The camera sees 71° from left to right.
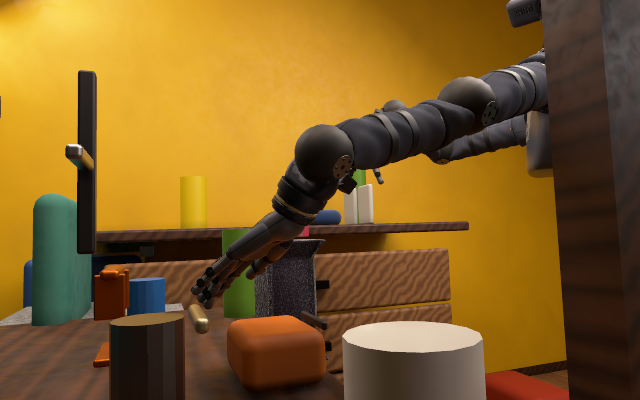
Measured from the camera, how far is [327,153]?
1.708 ft

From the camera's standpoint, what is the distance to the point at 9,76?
80.24 inches

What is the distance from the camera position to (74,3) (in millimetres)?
2155

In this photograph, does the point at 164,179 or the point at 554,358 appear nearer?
the point at 164,179

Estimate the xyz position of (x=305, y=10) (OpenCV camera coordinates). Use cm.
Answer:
(-8.3, -107.9, 256.6)

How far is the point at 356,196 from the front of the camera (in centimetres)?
204.4

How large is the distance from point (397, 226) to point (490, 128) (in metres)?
0.575

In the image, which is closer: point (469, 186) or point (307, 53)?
point (307, 53)

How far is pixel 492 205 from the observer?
290.7 cm

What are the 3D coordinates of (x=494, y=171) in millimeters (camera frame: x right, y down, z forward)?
(1136, -186, 2935)

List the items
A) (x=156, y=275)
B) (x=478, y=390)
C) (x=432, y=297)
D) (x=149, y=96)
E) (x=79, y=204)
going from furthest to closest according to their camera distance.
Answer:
(x=149, y=96), (x=432, y=297), (x=156, y=275), (x=79, y=204), (x=478, y=390)

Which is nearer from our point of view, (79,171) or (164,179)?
(79,171)

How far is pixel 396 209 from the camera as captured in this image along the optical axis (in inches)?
104.88

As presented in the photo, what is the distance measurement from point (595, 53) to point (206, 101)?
6.603 ft

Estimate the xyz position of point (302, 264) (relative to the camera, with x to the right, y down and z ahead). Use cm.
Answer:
(-5.3, 19.4, 135.8)

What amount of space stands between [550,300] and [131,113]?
2.810 metres

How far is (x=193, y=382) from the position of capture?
604mm

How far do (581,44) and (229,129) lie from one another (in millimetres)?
1949

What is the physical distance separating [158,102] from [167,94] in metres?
0.062

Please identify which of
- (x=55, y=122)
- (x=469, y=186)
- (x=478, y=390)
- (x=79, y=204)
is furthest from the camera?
(x=469, y=186)

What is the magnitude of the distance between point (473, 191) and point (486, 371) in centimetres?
111.9

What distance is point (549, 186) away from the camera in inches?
121.51

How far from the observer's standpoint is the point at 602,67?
57.6cm
